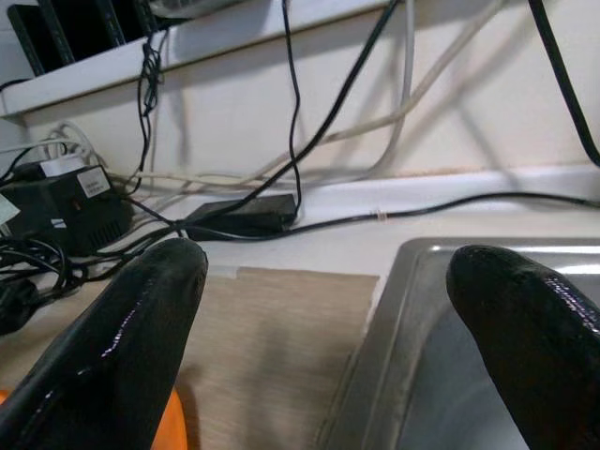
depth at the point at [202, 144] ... 48.8 cm.
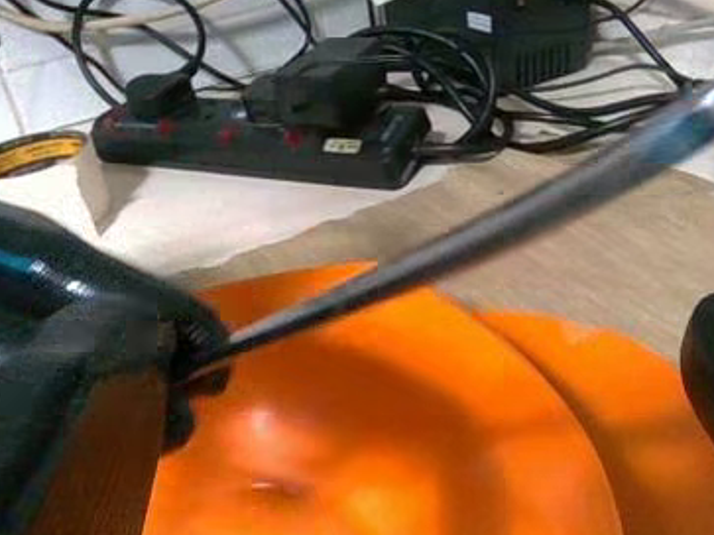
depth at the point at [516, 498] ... 19.7 cm.
